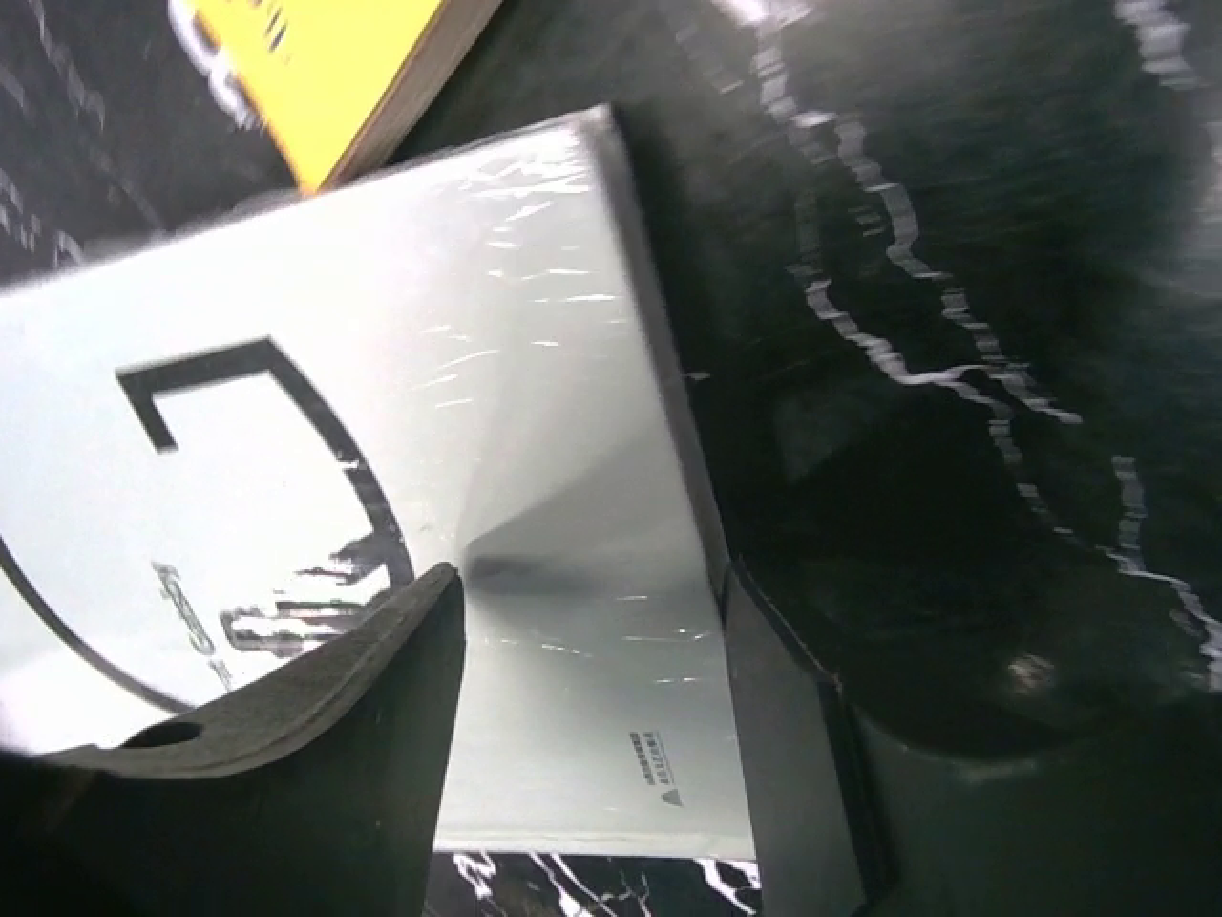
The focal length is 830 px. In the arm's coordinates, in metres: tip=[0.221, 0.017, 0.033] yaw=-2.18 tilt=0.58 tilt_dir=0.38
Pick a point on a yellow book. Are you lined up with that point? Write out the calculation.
Yellow book: pixel (342, 62)
Where the gripper would land: (561, 565)
Error right in the picture ≈ -0.041 m
Error up in the picture ≈ 0.079 m
Picture right, in the arm's axes = (cos(yaw), sin(yaw)) = (cos(-2.18), sin(-2.18)) = (-0.572, -0.820)
Picture up, in the arm's axes = (-sin(yaw), cos(yaw)) = (0.820, -0.572)
Move = error right × picture right + error up × picture up = -0.041 × (-0.572, -0.820) + 0.079 × (0.820, -0.572) = (0.088, -0.012) m
New position = tip + move = (0.221, 0.017) + (0.088, -0.012) = (0.309, 0.005) m
Length of the move = √(0.088² + (-0.012)²) = 0.089 m
Lined up (within 0.02 m)? 0.089 ≥ 0.02, so no
